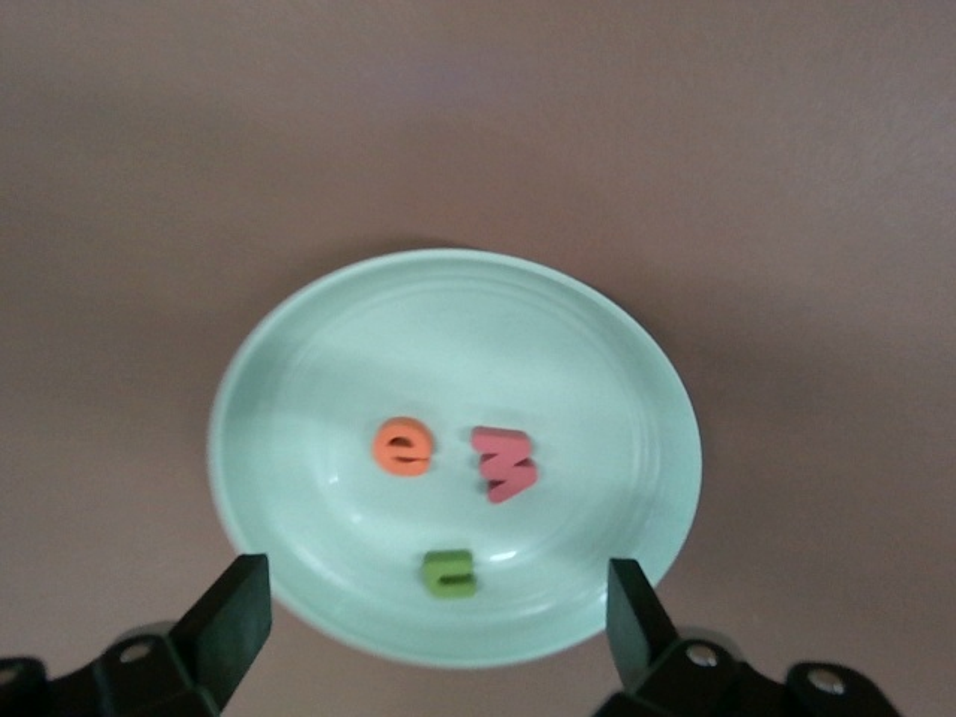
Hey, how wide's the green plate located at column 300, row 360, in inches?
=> about 7.8 in
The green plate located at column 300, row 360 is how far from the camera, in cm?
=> about 23.6 cm
